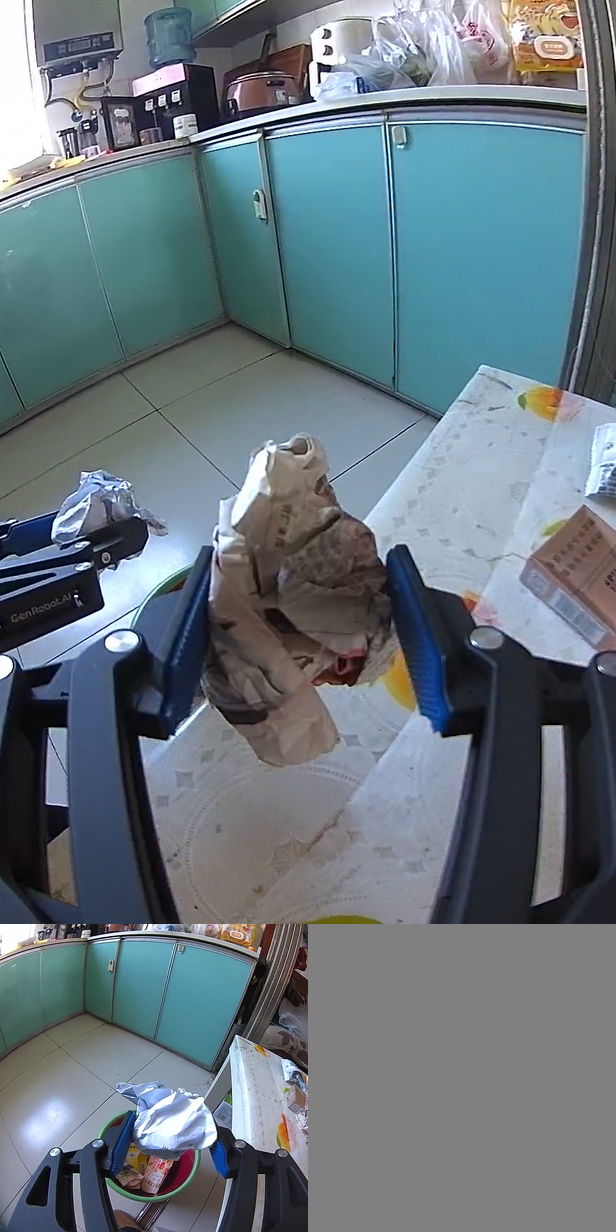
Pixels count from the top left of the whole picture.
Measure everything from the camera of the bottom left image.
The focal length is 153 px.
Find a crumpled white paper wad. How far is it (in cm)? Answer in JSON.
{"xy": [174, 1120], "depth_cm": 8.8}
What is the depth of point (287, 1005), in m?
0.671
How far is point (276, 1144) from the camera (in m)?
0.150
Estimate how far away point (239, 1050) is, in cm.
30.1
